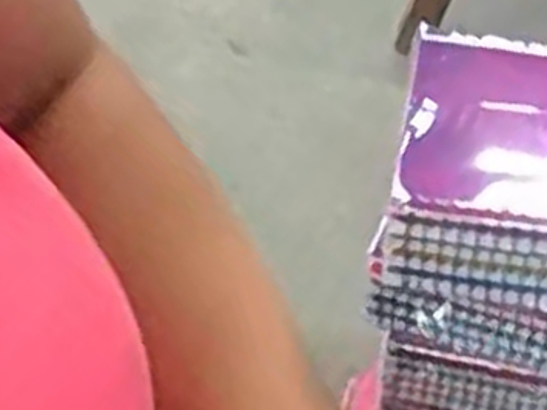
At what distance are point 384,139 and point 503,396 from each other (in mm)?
1126

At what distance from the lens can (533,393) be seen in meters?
0.506

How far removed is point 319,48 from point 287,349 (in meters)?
1.407

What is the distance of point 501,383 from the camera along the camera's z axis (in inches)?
20.06

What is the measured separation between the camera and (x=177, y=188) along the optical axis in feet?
1.467

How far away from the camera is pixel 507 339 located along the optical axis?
47.5cm

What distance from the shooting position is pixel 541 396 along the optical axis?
50.6 centimetres

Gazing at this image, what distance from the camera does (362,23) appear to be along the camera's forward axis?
1873 mm

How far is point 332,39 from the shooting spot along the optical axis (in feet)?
5.982

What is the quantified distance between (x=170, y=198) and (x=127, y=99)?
4.0cm

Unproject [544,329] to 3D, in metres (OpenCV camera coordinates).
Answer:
(0.108, 0.050, 0.458)

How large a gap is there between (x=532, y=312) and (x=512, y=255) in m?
0.041

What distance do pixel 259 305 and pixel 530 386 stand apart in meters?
0.137

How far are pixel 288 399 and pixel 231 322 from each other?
3.6 centimetres

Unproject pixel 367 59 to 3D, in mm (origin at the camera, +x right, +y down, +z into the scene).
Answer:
(142, -219, 1757)

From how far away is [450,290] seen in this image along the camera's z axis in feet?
1.440

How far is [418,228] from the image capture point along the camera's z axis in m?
0.418

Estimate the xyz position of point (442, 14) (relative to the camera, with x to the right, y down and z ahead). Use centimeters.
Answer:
(24.5, -27.6, 167.8)
